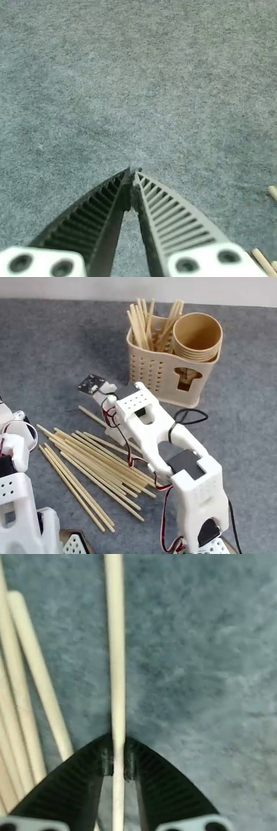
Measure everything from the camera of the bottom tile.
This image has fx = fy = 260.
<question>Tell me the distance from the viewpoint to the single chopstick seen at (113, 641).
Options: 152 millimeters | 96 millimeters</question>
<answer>96 millimeters</answer>
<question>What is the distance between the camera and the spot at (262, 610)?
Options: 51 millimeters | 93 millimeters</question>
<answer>93 millimeters</answer>
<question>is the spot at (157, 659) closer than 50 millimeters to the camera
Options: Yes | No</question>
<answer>No</answer>
